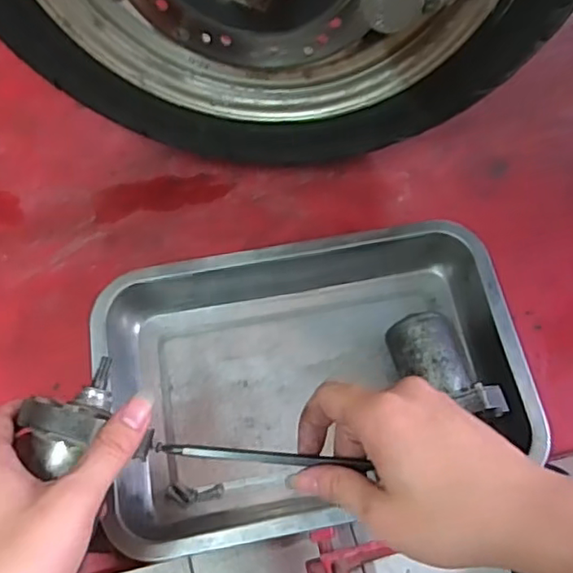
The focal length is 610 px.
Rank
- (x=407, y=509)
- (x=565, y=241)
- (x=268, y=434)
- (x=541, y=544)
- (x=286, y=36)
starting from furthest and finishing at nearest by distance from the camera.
(x=565, y=241), (x=268, y=434), (x=286, y=36), (x=407, y=509), (x=541, y=544)

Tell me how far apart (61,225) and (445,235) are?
0.340 m

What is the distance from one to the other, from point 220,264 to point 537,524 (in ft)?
1.002

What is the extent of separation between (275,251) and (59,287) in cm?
19.3

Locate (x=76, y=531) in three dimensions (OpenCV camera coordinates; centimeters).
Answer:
(-9.6, 11.2, 27.8)

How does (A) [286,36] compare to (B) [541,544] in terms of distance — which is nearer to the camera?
(B) [541,544]

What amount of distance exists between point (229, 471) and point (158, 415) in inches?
2.79

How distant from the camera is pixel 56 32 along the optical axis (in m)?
0.439

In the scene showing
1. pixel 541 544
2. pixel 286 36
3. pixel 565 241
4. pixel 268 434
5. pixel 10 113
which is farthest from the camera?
pixel 10 113

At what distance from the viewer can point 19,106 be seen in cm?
61.1

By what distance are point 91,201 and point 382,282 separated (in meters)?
0.277

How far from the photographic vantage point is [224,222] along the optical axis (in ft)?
1.793

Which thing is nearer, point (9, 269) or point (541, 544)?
point (541, 544)

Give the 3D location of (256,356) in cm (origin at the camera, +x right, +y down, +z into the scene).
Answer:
(-2.4, 5.7, 49.2)

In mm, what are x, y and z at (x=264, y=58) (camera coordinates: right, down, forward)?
(-15, -160, 426)

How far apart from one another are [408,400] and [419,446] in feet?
0.082

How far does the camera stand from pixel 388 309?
507 mm

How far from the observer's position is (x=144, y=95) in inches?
19.09

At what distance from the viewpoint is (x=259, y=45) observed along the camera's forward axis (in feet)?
1.371

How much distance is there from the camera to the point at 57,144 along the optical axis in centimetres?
59.3

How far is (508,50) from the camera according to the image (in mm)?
430

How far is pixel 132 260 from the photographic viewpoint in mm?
538
